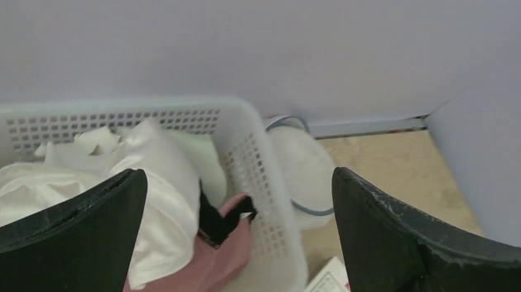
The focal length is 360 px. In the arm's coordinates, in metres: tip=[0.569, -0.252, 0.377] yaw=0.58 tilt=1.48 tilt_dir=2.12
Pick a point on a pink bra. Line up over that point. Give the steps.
Pink bra: at (184, 289)
Spot straight below the gripper: (163, 277)
Error right in the picture ≈ 0.025 m
Error up in the picture ≈ -0.002 m
Picture right, in the arm's axes = (cos(yaw), sin(yaw)) = (cos(0.58), sin(0.58)) = (0.836, 0.548)
Picture up, in the arm's axes = (-sin(yaw), cos(yaw)) = (-0.548, 0.836)
Move = error right × picture right + error up × picture up = 0.025 × (0.836, 0.548) + (-0.002) × (-0.548, 0.836) = (0.022, 0.012) m
New position = tip + move = (0.569, -0.252) + (0.022, 0.012) = (0.591, -0.240) m
Distance to move = √(0.022² + 0.012²) = 0.025 m
Lined up before the move (within 0.02 m)? 0.025 ≥ 0.02, so no
